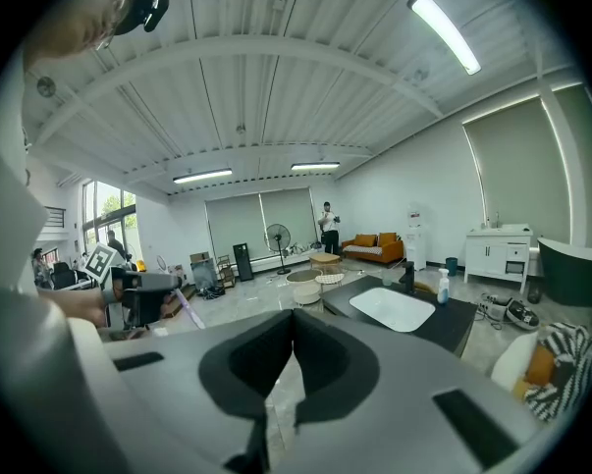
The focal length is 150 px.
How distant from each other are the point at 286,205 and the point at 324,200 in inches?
53.55

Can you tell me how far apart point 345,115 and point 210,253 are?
4.591 m

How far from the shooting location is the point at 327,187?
16.603 ft

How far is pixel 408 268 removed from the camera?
0.687 metres

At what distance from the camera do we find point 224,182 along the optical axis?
12.643 feet

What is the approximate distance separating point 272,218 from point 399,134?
155.95 inches

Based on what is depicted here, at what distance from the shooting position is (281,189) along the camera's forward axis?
4.689 metres

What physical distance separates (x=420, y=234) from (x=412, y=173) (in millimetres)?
1258

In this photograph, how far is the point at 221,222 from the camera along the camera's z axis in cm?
416.7

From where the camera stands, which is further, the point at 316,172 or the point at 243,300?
the point at 316,172

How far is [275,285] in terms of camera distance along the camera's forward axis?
10.666ft

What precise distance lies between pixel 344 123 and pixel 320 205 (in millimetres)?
3025

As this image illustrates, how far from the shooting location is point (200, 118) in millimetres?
1380

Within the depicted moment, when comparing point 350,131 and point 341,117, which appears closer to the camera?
point 341,117

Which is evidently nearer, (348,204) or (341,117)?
(341,117)

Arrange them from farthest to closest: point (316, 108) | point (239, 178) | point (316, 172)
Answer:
point (316, 172), point (239, 178), point (316, 108)

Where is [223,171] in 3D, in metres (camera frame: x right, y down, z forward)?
(-1.354, -1.237, 2.476)

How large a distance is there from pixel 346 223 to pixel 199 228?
4.702m

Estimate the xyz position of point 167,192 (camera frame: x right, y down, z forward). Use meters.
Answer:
(-3.618, -1.261, 3.295)

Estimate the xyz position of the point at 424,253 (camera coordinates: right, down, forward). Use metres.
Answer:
(2.512, 0.319, 2.366)

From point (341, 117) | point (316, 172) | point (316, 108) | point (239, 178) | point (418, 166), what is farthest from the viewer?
point (316, 172)

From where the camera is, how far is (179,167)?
2.133 m

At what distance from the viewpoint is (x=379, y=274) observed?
273.2 cm
